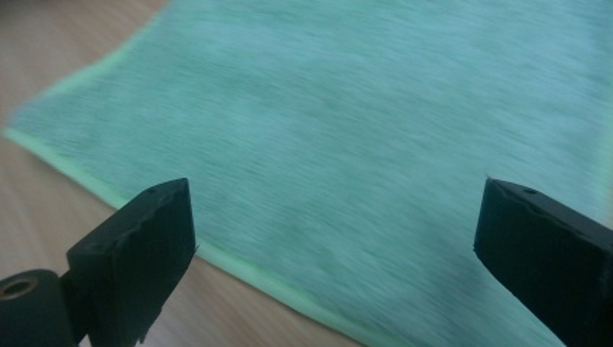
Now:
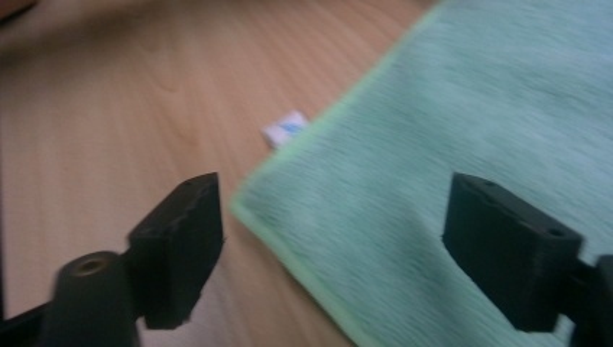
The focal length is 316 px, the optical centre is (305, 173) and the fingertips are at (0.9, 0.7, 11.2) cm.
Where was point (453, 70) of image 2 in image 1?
[205, 12]
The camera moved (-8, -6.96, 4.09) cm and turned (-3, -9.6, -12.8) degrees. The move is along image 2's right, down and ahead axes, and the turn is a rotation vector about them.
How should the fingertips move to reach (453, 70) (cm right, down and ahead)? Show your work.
Same point in image 1: (205, 12)
Lens distortion: small
Corrected for the turn = (205, 12) rotated by (3, 9.6, 12.8) degrees = (298, -17)
Shift in x = 298 - 453 = -155 px
Pixels from centre = 298 - 305 = -7 px
Depth = (focal length * move right - pixels from centre * move ahead) / shift = (316 * (-8) - (-7) * 4.09) / (-155) = (-2528 - (-28.63)) / (-155) = -2499.37 / (-155) = 16.1 cm
Right of the camera = (x - centre x) * depth / focal length = (453 - 305) * 16.1 / 316 = 7.5 cm
Down from the camera = (y - centre y) * depth / focal length = (70 - 173) * 16.1 / 316 = -5.2 cm
Offset = (right, down, depth) - fingertips = (7.5, -5.2, 16.1) - (0.9, 0.7, 11.2) = (6.6, -5.9, 4.9) cm
Between the fingers? no
